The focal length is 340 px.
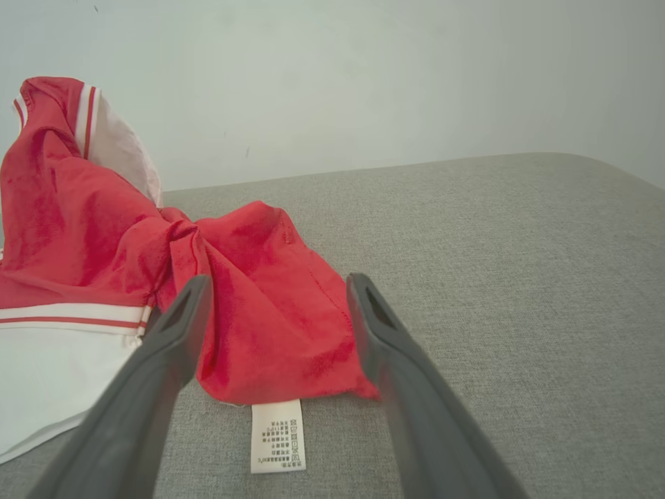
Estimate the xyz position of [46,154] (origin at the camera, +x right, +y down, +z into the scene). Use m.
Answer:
(-0.245, -0.083, 0.266)

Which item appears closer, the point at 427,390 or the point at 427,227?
the point at 427,390

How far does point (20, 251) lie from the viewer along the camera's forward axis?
25.9cm

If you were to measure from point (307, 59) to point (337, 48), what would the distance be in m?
0.048

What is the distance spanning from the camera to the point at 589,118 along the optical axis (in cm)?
61.9

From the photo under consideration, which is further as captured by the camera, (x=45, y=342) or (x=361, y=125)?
(x=361, y=125)

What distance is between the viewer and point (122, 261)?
229 mm

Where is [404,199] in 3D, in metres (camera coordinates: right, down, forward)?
(0.072, -0.049, 0.357)

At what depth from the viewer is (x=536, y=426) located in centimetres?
16.3

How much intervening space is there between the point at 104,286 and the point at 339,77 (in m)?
0.499

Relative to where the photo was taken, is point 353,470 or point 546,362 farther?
point 546,362

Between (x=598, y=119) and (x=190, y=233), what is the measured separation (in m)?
0.707

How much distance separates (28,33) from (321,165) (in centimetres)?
53.5

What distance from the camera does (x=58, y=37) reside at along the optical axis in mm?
515

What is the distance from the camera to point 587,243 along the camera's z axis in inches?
10.89

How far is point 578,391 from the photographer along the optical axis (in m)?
0.175

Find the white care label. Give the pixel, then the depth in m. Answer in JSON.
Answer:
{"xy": [278, 435], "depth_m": 0.160}

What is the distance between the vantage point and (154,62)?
543 mm
